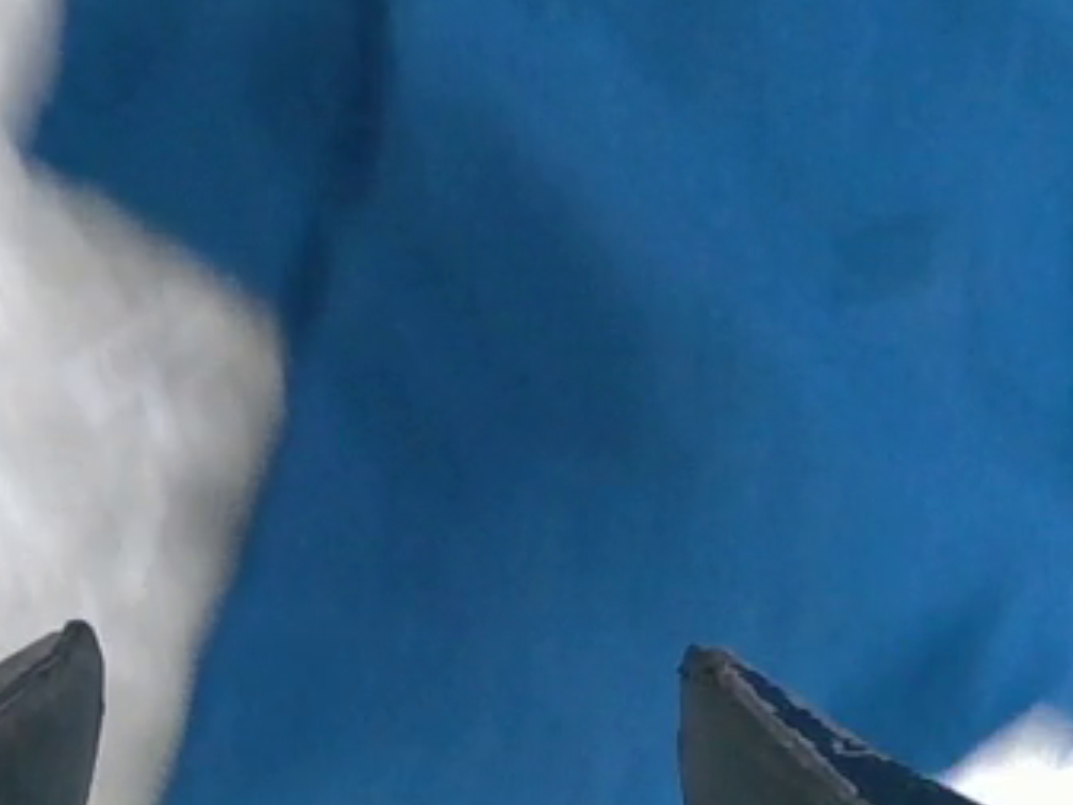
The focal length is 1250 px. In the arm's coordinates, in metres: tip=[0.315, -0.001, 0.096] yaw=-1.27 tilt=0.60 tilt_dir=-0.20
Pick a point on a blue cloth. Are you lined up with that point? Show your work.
Blue cloth: at (806, 193)
Spot straight below the gripper: (258, 453)
Error right in the picture ≈ 0.103 m
Error up in the picture ≈ 0.045 m
Picture right, in the arm's axes = (cos(yaw), sin(yaw)) = (cos(-1.27), sin(-1.27)) = (0.296, -0.955)
Picture up, in the arm's axes = (-sin(yaw), cos(yaw)) = (0.955, 0.296)
Move = error right × picture right + error up × picture up = 0.103 × (0.296, -0.955) + 0.045 × (0.955, 0.296) = (0.073, -0.085) m
Goal = tip + move = (0.315, -0.001) + (0.073, -0.085) = (0.388, -0.086) m
Distance to move = √(0.073² + (-0.085)²) = 0.112 m
Lined up (within 0.02 m)? 0.112 ≥ 0.02, so no
